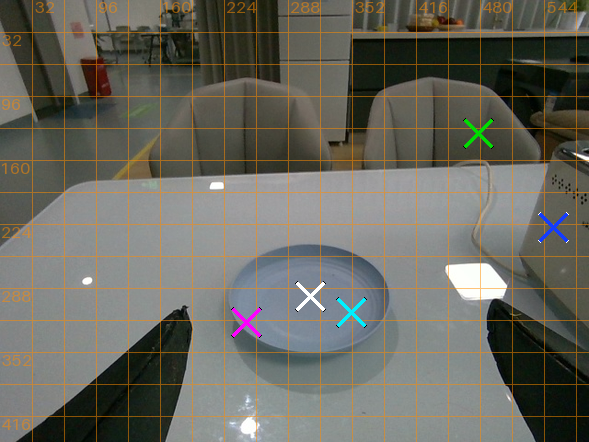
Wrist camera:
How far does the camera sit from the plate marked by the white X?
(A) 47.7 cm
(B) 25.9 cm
(A)
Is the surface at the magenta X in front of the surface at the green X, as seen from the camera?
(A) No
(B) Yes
(B)
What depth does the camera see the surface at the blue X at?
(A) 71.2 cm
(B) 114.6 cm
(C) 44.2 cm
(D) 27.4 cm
(C)
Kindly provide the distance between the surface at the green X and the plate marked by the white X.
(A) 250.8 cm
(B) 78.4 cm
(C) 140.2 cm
(B)
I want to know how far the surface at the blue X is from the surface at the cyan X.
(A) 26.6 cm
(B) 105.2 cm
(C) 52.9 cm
(A)
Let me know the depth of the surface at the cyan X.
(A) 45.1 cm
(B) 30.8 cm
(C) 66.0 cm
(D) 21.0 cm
(A)
